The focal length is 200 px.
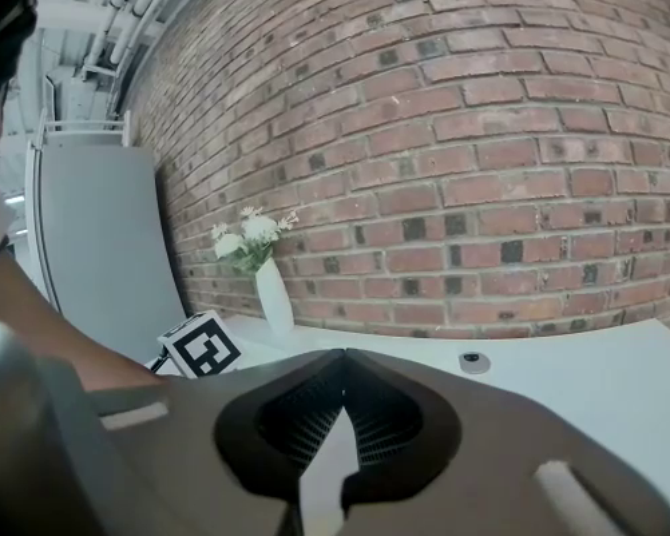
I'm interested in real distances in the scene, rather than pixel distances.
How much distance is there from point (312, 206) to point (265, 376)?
413mm

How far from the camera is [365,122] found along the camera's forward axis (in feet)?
1.102

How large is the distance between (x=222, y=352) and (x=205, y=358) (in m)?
0.019

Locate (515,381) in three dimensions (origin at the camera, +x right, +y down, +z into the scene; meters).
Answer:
(0.276, 0.183, 0.225)

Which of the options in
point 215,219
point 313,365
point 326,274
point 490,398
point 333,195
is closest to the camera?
point 490,398

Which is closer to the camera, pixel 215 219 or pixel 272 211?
pixel 272 211

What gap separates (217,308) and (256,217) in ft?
1.749

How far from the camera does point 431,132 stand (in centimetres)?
29.2

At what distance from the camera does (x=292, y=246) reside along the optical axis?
50.2cm

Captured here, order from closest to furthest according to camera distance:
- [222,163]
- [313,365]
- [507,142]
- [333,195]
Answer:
[313,365]
[507,142]
[333,195]
[222,163]

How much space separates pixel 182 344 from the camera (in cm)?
17.2

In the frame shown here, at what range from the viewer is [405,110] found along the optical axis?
29.7 centimetres

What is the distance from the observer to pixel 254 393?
0.197 ft

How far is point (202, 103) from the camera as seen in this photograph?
1.717 feet

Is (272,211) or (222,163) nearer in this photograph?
(272,211)

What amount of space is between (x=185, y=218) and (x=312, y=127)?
67.2 cm

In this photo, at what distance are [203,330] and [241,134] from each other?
1.772 ft

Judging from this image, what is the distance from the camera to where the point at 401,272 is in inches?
15.53

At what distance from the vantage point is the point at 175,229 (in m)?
0.794

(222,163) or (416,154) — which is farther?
(222,163)

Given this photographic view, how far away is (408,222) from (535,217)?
0.235m

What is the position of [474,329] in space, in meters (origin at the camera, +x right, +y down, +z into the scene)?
(0.284, 0.131, 0.357)

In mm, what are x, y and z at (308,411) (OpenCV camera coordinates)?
(-12, 61, 77)
